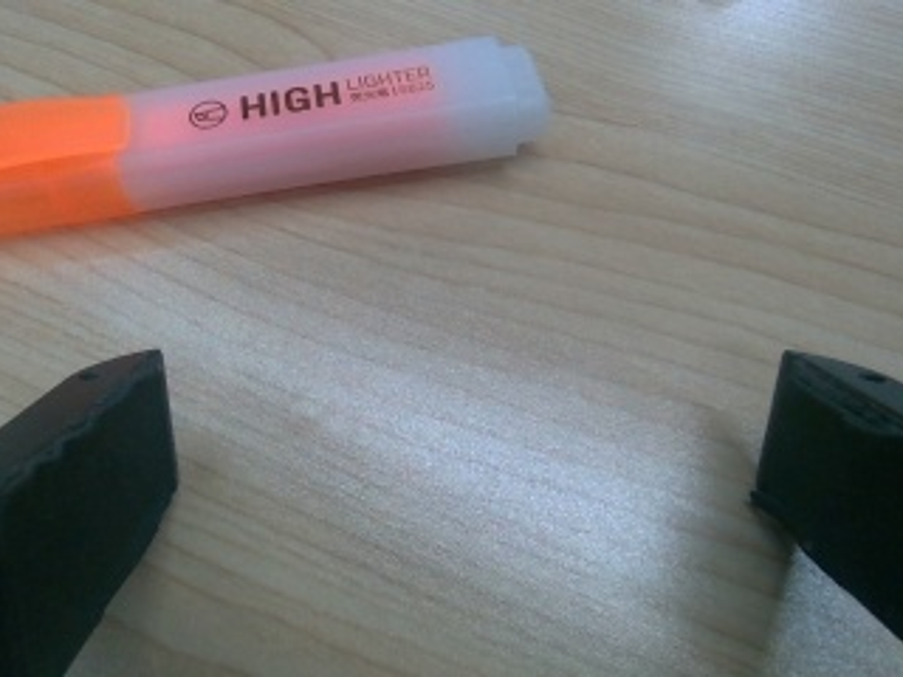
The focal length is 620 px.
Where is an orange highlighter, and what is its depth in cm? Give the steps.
Location: (224, 133)
Edge pixels: (211, 83), (227, 198)
Apparent span = √((227 - 211)² + (198 - 83)²) = 116 px
Physical span ≈ 2.3 cm
Distance = focal length × physical span / apparent span = 620 × 2.3 / 116 = 12.3 cm
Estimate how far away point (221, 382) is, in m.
0.106
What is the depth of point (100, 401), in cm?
6.9
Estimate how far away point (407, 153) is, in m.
0.118
